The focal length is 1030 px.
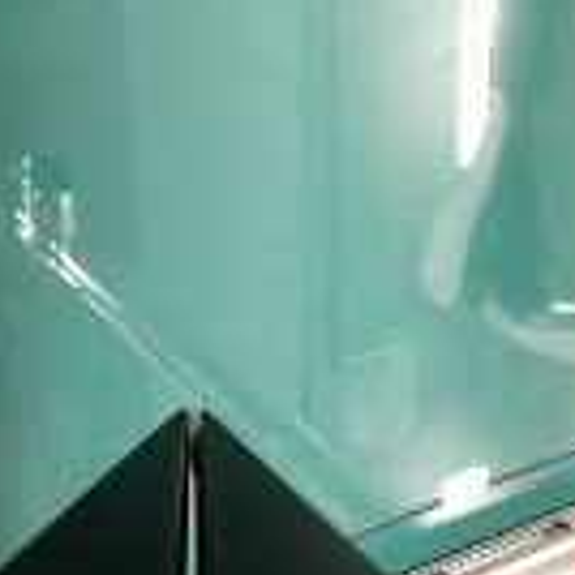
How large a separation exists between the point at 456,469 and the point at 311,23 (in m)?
0.208

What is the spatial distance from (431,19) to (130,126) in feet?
0.382

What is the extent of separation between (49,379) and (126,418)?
0.034m

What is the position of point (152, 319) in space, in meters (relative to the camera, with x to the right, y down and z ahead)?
(-0.045, 0.011, 0.345)

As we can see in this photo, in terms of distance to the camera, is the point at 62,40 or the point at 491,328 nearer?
the point at 62,40

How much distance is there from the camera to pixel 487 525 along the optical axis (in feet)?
1.547

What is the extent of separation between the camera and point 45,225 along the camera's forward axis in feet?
1.030

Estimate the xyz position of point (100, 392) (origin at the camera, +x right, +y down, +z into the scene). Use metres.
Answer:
(-0.063, 0.036, 0.345)

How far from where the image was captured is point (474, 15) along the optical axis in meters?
0.371

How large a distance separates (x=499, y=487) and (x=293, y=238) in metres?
0.174

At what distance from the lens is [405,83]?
0.365m

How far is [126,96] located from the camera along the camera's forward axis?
31.1 centimetres

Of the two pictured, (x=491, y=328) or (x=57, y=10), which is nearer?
(x=57, y=10)

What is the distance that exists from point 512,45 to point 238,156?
11.6 cm

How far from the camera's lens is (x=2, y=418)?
1.080 ft

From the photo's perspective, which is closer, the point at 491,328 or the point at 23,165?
the point at 23,165

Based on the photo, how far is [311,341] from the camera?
38.3 cm

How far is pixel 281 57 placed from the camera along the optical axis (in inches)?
13.20

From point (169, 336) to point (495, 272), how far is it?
143mm

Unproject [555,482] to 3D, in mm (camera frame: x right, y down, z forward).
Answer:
(122, 89, 486)

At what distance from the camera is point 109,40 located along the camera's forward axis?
0.993ft
